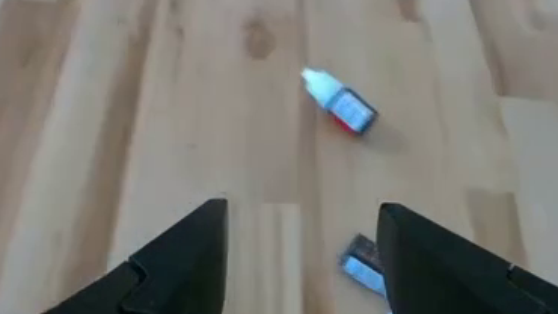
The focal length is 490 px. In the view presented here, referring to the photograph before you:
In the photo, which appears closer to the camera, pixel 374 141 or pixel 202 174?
pixel 202 174

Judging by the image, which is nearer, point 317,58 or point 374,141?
point 374,141

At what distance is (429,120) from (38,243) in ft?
0.74

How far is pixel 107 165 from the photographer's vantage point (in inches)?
9.59

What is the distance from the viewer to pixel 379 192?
0.27m

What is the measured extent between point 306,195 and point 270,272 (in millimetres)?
46

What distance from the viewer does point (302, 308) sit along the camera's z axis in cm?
22.7

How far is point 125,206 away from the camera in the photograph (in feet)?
0.77

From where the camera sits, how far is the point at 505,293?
0.218ft

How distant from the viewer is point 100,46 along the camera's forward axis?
0.918ft

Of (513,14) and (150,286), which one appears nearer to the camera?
(150,286)

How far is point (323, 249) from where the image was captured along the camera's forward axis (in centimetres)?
24.4

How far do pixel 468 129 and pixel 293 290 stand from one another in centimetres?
15.4

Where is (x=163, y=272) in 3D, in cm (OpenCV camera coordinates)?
(-1.7, 1.7, 7.2)

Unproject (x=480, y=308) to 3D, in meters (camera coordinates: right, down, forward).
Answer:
(0.027, 0.020, 0.066)

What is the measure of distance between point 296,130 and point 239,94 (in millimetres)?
39

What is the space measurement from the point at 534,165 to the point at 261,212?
173 millimetres

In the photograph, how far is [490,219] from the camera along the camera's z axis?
0.27 metres

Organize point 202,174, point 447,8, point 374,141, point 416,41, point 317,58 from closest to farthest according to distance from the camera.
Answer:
point 202,174 < point 374,141 < point 317,58 < point 416,41 < point 447,8

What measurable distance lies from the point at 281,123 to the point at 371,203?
2.62 inches

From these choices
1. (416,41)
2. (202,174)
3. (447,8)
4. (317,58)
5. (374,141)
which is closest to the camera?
(202,174)

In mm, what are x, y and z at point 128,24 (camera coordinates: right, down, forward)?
(-91, -80, 292)

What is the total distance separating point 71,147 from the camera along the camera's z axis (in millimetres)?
244
